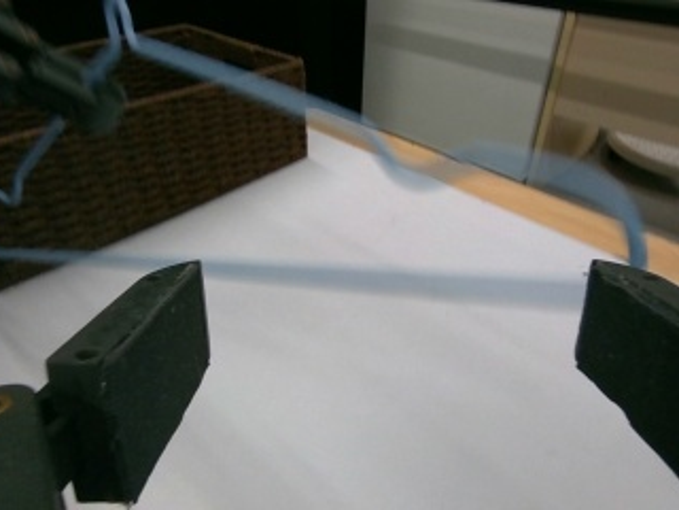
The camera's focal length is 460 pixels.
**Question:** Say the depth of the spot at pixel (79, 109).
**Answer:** 0.227 meters

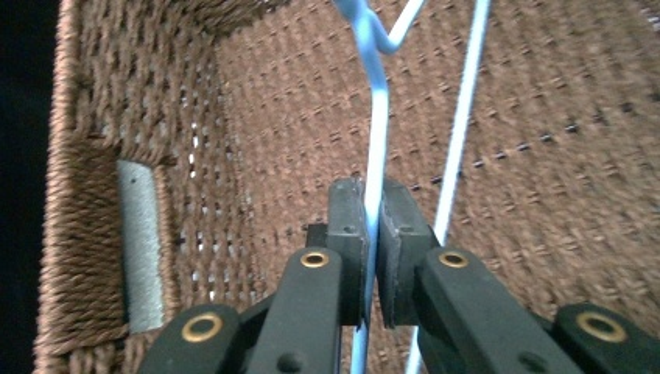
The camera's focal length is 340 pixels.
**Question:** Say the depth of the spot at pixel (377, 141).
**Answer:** 0.091 meters

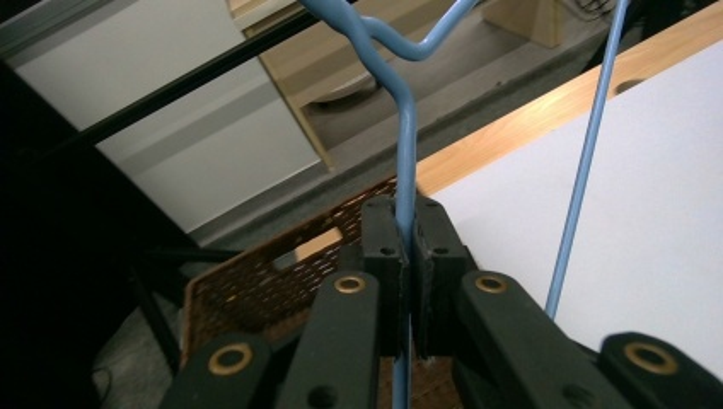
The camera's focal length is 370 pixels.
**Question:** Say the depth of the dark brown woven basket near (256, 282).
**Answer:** 0.403 meters

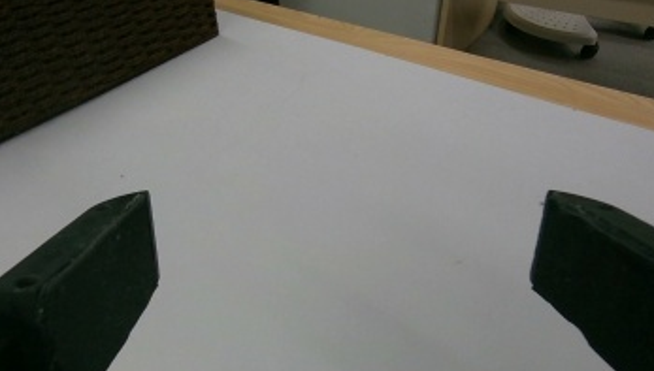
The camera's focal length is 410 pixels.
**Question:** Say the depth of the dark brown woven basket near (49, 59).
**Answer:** 0.380 meters

